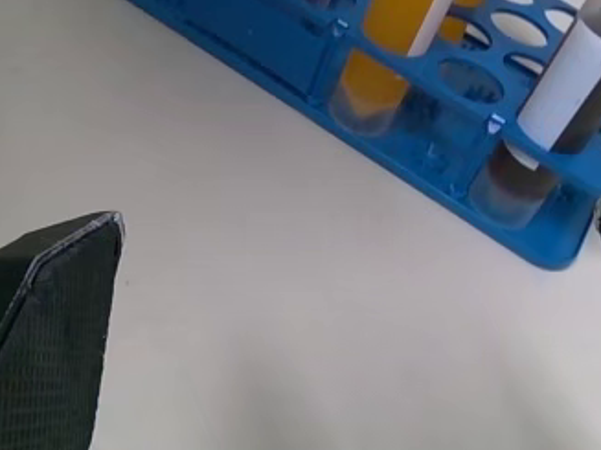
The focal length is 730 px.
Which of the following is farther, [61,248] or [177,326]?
[177,326]

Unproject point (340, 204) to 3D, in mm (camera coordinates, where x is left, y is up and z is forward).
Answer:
(-15, 8, 275)

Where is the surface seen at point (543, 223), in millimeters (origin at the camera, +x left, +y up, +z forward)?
(-97, 1, 292)

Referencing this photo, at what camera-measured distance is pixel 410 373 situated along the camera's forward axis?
231mm

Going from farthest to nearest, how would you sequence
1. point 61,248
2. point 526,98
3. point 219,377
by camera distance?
point 526,98 → point 219,377 → point 61,248

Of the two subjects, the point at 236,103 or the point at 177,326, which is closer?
the point at 177,326

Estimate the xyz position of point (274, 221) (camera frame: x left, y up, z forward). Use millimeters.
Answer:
(9, 1, 259)

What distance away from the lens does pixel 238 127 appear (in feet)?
0.942

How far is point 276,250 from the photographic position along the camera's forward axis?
0.250 meters

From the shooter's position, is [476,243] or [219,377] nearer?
[219,377]

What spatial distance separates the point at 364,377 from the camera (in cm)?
22.5

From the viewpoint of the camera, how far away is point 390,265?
0.262 metres

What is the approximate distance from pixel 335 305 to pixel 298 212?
0.137 feet

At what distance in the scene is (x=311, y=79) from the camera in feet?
0.960

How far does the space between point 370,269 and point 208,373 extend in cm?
7.4

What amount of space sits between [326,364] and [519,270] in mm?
97

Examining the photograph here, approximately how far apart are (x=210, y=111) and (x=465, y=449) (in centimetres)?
15.7

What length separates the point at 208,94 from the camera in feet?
0.972

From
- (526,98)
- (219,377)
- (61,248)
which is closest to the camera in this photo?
(61,248)

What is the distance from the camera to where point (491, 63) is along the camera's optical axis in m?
0.285

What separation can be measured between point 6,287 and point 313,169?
21.6 cm

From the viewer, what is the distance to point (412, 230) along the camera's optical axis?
0.277 m

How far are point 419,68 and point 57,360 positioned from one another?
21.7 cm
